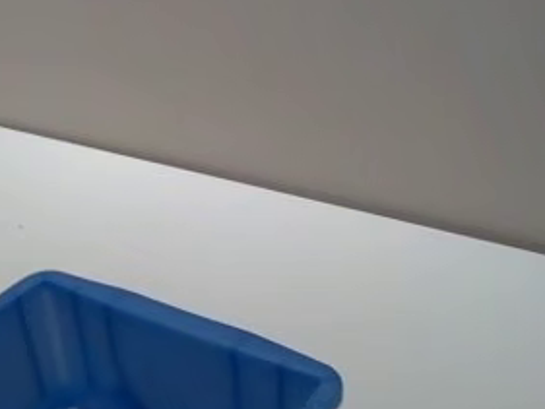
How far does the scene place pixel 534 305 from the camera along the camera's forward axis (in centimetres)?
47.3

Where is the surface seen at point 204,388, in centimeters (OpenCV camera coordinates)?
(-3.2, 8.7, 35.2)

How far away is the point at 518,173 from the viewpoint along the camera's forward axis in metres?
0.516

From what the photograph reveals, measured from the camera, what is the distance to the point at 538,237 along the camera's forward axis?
52.8cm

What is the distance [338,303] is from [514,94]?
17.1cm

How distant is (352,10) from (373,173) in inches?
4.65

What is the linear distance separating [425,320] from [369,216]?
0.124 meters

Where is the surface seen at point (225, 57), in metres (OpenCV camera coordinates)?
(-0.037, -0.112, 0.598)

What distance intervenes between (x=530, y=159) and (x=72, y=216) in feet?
1.099

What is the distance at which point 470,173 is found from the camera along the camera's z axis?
0.533 meters

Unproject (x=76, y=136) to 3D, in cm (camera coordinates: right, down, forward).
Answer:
(-18.6, -6.4, 72.1)

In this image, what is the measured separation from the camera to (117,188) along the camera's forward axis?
2.051 feet

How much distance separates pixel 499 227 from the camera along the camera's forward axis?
54.0cm

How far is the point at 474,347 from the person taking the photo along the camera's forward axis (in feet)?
1.444

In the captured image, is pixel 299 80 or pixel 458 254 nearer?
pixel 458 254

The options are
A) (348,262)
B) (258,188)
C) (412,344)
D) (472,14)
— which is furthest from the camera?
(258,188)

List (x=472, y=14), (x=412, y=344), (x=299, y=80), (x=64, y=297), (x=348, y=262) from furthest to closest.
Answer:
(x=299, y=80)
(x=348, y=262)
(x=472, y=14)
(x=412, y=344)
(x=64, y=297)

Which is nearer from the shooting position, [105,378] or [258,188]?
[105,378]

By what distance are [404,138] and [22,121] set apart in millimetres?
402

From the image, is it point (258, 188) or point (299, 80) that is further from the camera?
point (258, 188)

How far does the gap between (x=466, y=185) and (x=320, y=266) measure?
0.116 m

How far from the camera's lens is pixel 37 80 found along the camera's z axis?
718 millimetres

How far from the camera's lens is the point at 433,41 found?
1.672ft
